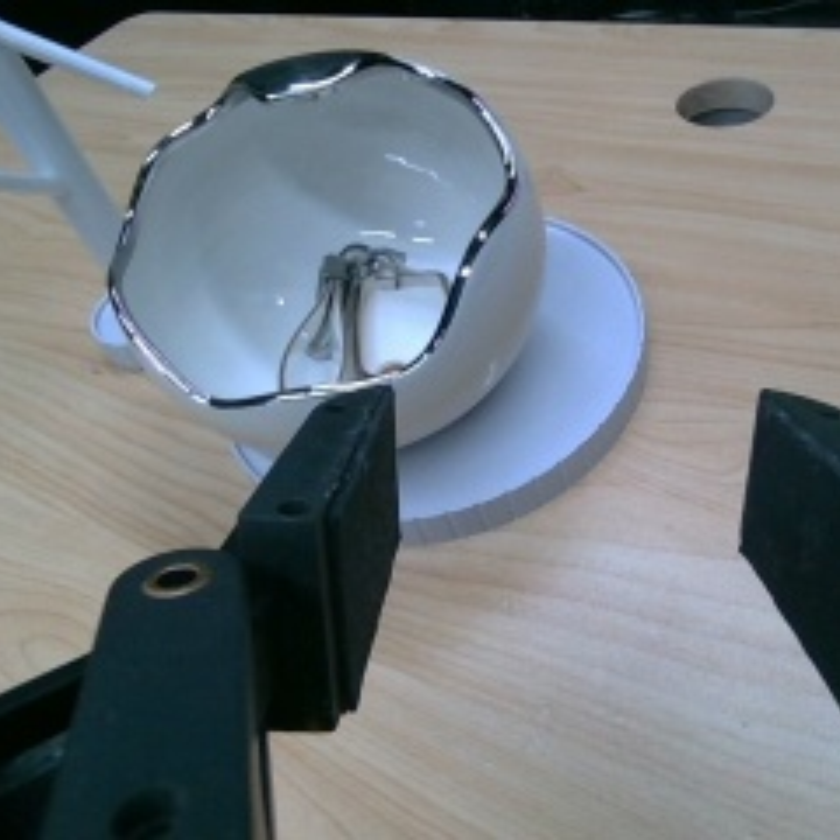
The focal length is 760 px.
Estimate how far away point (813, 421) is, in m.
0.09
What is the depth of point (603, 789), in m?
0.20
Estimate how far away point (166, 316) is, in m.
0.25
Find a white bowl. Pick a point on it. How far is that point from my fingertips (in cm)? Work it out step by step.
Where the fingertips would meet: pixel (570, 464), depth ≈ 11.2 cm
White bowl: pixel (348, 155), depth ≈ 28.5 cm
Forward = object depth - fingertip depth = 28.5 - 11.2 = 17.3 cm
Right of the fingertips ≈ -6.9 cm
Down from the fingertips ≈ -10.5 cm
Straight-line distance = √(forward² + right² + down²) = √(17.3² + (-6.9)² + (-10.5)²) = 21.4 cm
